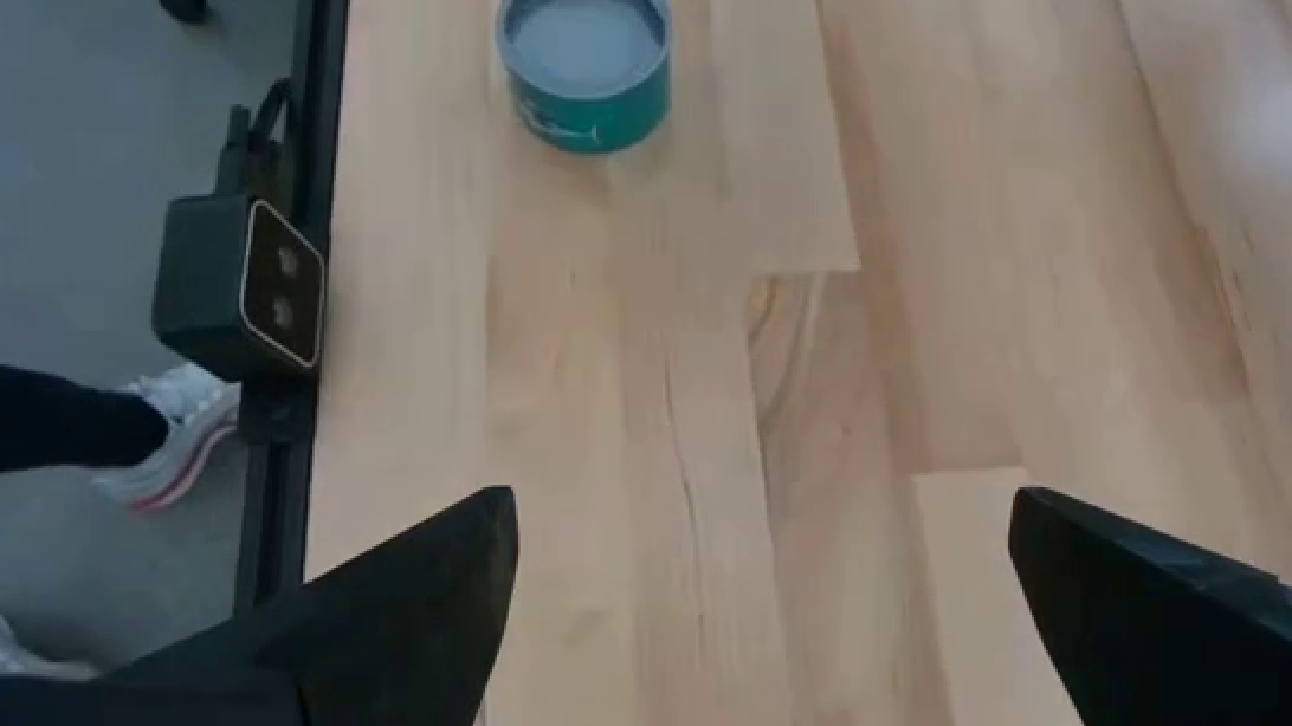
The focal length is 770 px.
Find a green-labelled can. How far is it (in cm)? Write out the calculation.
Position in the image: (585, 22)
Endpoints: (500, 55), (668, 55)
Size in pixels = 668 - 500 = 168 px
Real size: about 6.0 cm
Depth = focal length * real size / size in pixels = 770 * 6.0 / 168 = 27.5 cm
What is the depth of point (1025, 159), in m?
0.308
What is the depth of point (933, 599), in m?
0.250
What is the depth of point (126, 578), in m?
1.000
